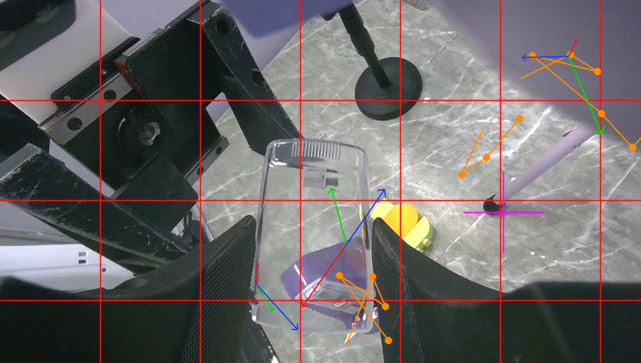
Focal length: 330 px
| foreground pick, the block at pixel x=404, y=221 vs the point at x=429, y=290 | The point at x=429, y=290 |
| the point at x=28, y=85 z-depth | 14 cm |
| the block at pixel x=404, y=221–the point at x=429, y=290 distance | 38 cm |
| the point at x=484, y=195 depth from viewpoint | 43 cm |
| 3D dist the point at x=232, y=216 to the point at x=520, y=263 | 46 cm |
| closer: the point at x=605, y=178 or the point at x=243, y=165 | The point at x=605, y=178 |
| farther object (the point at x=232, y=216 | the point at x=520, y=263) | The point at x=232, y=216 |
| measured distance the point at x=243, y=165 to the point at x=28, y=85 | 50 cm |
